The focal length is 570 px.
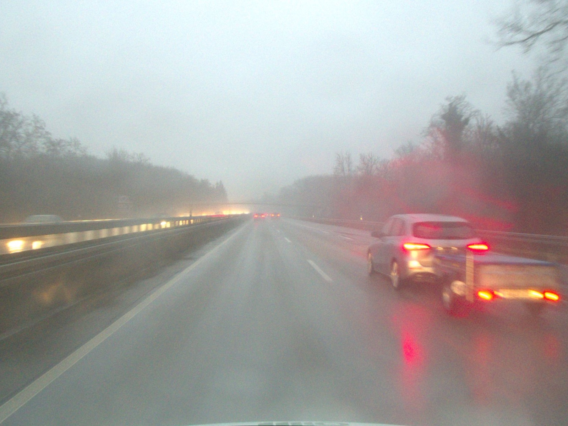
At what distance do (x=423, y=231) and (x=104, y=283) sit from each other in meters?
5.79

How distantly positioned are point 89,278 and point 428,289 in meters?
6.67

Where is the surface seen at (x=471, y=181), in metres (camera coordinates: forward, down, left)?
(10.11, -0.52, -3.29)

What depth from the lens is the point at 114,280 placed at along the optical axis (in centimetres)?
1063

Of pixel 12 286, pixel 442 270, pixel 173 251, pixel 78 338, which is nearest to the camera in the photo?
pixel 78 338

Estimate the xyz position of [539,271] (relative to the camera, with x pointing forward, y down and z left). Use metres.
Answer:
(7.15, 0.69, -3.16)

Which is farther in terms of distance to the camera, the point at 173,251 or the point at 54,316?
the point at 173,251

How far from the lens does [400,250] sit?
10.2 metres

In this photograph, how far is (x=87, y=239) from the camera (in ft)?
43.0

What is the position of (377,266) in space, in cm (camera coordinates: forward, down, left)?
(1354, 120, -221)

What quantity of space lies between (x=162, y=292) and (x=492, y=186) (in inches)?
251

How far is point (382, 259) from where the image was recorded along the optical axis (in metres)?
13.4

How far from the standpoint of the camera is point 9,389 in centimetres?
494

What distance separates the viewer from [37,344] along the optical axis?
6.65m

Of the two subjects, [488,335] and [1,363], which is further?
[488,335]

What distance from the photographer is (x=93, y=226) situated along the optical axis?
1311cm

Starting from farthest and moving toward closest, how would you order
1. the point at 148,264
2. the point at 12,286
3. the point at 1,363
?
1. the point at 148,264
2. the point at 12,286
3. the point at 1,363

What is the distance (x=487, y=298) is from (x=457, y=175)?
3.17 m

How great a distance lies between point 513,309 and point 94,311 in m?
6.22

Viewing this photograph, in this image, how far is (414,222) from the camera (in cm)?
1042

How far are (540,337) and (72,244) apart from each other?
8.69 metres

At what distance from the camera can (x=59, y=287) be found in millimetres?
9706
